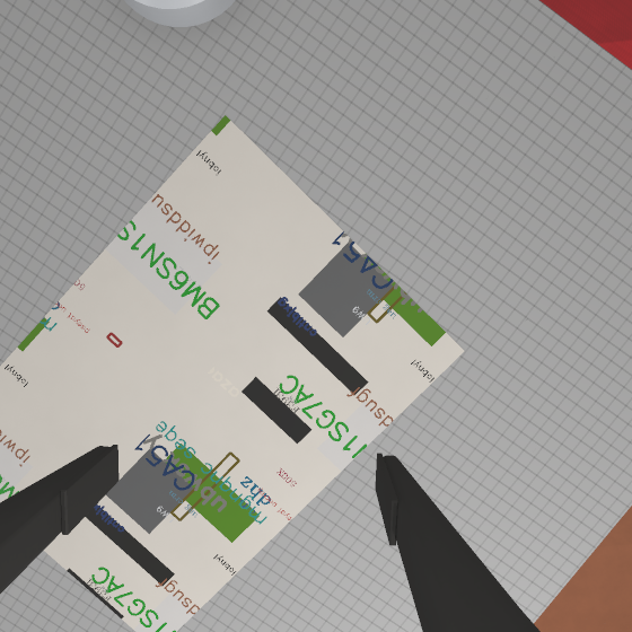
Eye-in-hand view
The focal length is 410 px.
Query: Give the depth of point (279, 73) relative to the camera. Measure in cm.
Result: 25.0 centimeters
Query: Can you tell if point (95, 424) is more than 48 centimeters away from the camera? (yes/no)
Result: no
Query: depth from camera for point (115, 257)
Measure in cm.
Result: 26.3 centimeters
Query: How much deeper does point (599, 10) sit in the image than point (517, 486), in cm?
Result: 16.1 centimeters
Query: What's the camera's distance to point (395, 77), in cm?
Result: 24.9 centimeters
